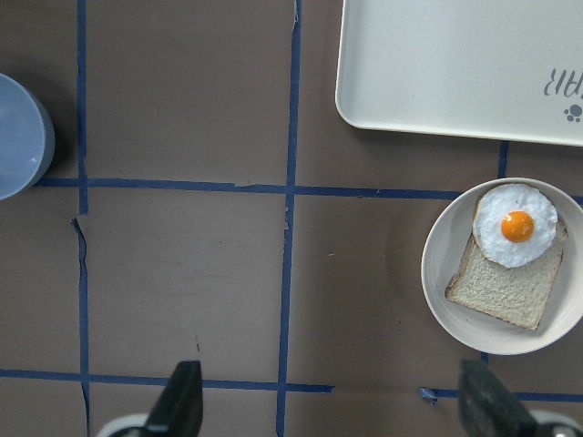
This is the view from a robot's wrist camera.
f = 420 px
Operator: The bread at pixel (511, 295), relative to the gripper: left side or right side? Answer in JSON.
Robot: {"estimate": "right"}
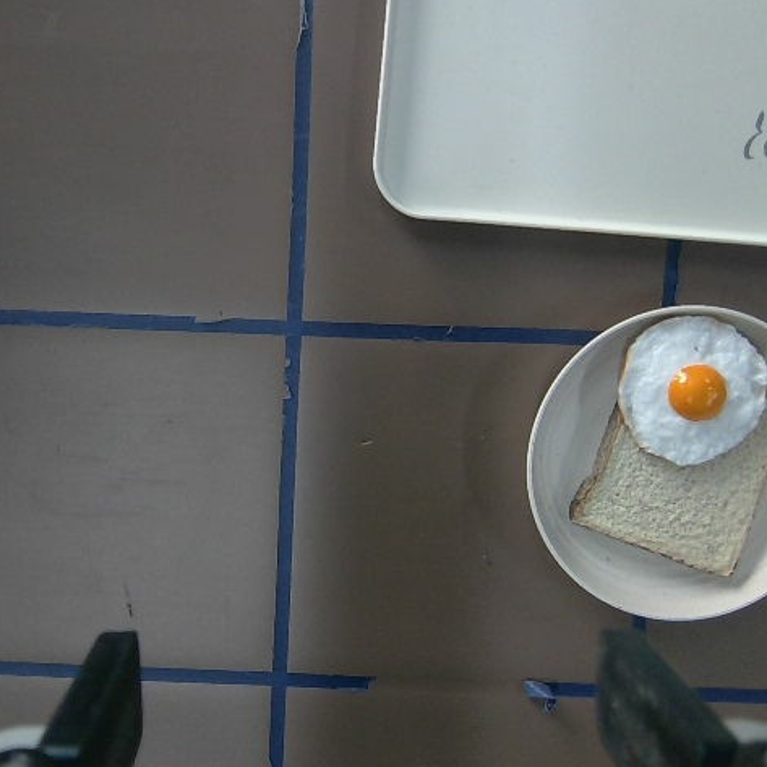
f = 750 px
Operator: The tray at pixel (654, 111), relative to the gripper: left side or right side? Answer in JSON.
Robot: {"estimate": "right"}
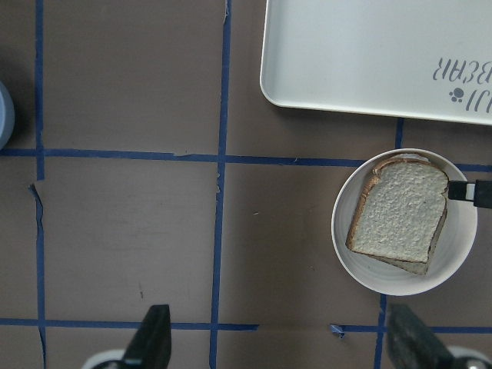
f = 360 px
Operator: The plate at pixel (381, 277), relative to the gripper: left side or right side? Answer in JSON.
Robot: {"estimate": "right"}
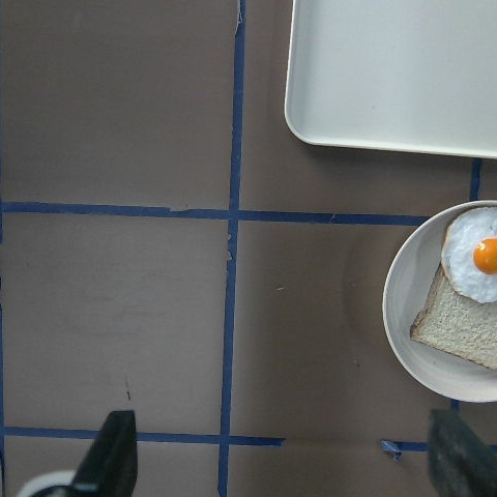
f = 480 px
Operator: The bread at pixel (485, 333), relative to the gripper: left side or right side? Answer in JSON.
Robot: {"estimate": "right"}
